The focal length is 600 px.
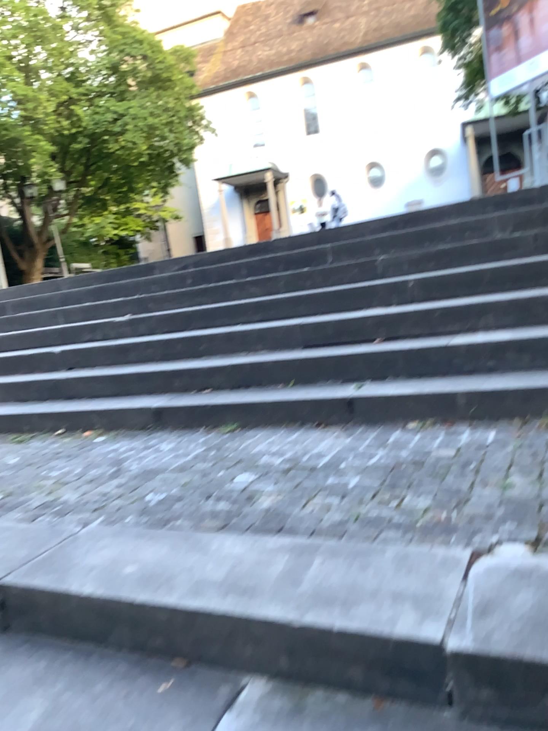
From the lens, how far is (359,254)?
14.0 ft

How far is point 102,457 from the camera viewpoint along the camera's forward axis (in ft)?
9.68

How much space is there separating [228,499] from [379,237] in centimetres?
286

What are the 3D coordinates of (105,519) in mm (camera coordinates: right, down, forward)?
(-564, 547, 2035)

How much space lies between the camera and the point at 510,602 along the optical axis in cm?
120

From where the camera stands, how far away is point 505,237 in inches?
142

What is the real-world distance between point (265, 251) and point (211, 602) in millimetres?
3626

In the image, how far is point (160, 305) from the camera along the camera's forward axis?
461cm

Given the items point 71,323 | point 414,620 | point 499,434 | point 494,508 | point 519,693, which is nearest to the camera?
point 519,693

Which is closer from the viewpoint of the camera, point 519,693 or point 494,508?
point 519,693

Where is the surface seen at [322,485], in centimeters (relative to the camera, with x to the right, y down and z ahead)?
(17, 44, 209)

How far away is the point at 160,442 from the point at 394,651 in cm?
216

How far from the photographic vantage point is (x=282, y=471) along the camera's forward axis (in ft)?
7.66

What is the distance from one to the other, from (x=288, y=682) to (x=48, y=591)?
69 cm

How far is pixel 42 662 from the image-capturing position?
1.50 metres

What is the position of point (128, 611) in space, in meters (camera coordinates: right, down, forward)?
(-0.34, 0.60, 1.43)

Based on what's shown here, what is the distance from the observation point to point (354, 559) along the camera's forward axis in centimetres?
149

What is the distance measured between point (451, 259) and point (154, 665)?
9.71 feet

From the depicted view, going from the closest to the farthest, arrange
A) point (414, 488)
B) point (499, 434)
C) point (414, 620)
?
point (414, 620)
point (414, 488)
point (499, 434)

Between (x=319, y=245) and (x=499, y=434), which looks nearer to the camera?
(x=499, y=434)

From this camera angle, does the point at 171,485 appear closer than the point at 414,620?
No

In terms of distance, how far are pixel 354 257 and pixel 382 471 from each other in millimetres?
2402

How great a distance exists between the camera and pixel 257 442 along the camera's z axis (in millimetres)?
2887
